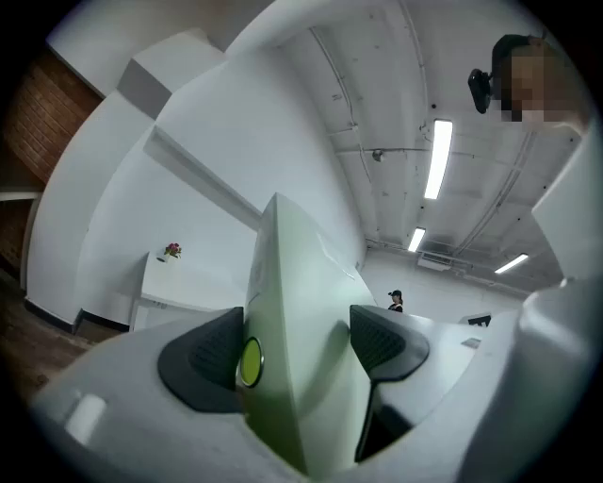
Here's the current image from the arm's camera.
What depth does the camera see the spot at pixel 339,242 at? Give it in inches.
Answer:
116.5 in
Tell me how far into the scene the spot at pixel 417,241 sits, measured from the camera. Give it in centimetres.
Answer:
287.1 cm
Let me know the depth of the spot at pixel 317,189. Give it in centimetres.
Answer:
198.3 cm
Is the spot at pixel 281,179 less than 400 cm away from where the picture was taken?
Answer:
Yes
